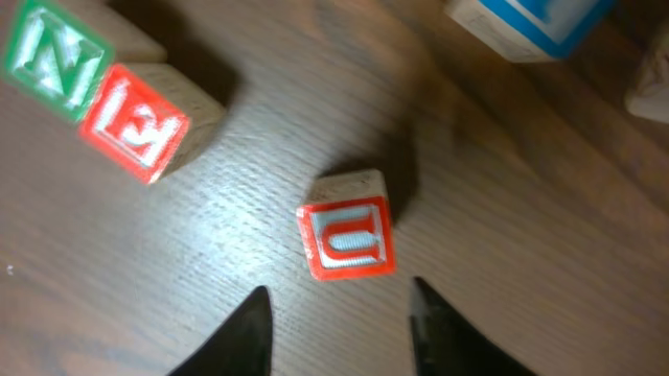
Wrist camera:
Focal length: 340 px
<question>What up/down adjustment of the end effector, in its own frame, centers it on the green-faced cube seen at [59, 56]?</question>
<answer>6.4 cm up.</answer>
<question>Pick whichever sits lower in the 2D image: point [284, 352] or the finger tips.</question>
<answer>Point [284, 352].</answer>
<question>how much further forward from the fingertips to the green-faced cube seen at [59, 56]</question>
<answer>4.0 cm.</answer>
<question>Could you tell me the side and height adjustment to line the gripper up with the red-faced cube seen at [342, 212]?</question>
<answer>0.4 cm right and 1.6 cm up.</answer>
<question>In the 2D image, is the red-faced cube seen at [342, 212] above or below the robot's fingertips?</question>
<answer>Above.</answer>
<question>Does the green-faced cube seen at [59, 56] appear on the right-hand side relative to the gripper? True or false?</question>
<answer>False.</answer>
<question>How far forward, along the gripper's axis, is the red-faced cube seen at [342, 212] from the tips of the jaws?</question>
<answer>2.7 cm.</answer>
